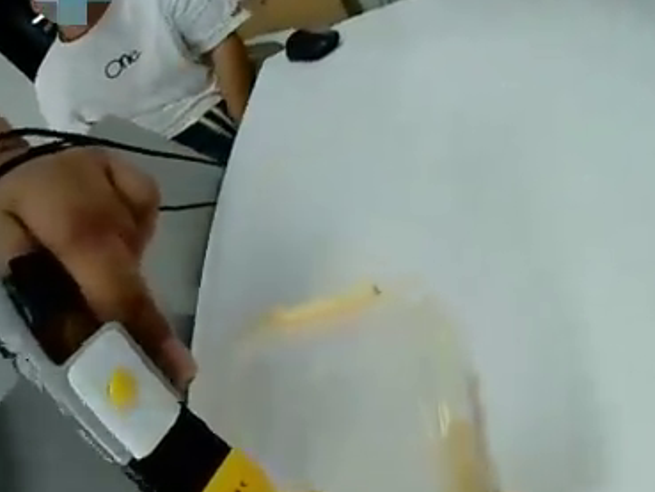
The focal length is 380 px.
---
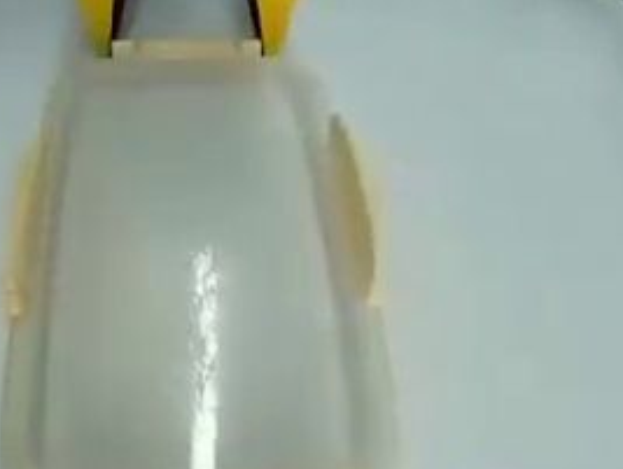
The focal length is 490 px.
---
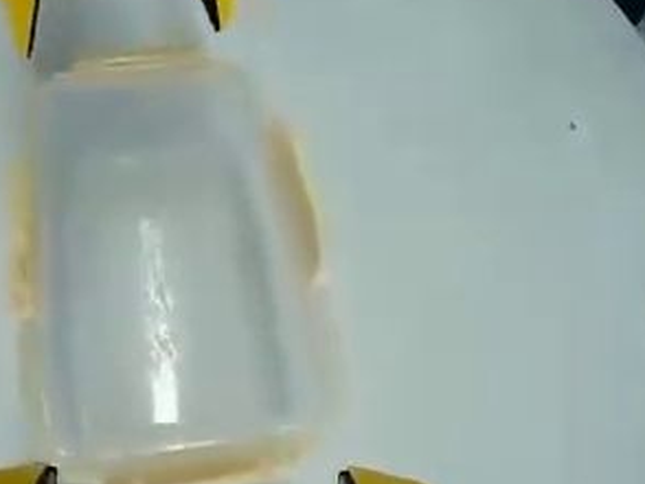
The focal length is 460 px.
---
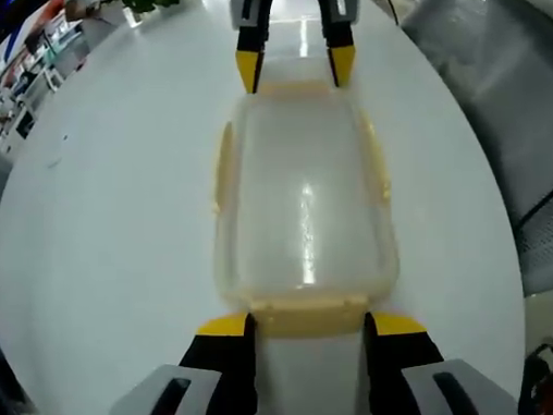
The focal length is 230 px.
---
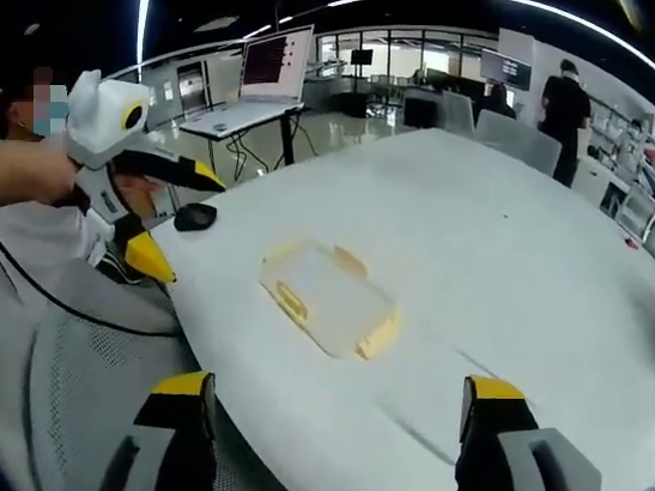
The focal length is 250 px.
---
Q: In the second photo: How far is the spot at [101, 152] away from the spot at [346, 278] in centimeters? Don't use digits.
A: Ten centimetres
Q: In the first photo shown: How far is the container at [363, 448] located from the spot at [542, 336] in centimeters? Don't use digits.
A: Twelve centimetres
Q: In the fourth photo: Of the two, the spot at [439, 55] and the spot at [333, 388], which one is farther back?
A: The spot at [439, 55]
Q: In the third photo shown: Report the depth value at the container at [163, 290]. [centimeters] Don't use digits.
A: Twenty-two centimetres
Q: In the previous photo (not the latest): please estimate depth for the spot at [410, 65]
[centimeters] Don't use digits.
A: Twenty-one centimetres
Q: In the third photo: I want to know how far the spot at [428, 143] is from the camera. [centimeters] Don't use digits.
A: Thirty-three centimetres
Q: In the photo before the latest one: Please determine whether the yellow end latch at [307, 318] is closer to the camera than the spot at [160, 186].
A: Yes
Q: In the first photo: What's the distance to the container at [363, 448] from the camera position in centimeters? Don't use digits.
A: Eighteen centimetres
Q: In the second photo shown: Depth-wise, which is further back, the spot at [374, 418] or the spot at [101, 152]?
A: The spot at [101, 152]
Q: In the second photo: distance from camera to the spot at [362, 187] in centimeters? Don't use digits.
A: Eighteen centimetres
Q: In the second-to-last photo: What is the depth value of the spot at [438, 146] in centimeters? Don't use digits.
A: Sixteen centimetres
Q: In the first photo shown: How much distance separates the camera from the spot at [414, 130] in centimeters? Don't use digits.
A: Thirty centimetres
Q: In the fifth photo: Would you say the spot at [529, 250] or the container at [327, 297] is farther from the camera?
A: The spot at [529, 250]
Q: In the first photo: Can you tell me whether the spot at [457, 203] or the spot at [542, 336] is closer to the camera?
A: The spot at [542, 336]
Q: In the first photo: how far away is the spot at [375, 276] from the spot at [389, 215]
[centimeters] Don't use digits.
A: Five centimetres
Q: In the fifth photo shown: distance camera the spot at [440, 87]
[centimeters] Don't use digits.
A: Three hundred forty-one centimetres
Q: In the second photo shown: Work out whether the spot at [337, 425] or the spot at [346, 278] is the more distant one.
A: The spot at [346, 278]
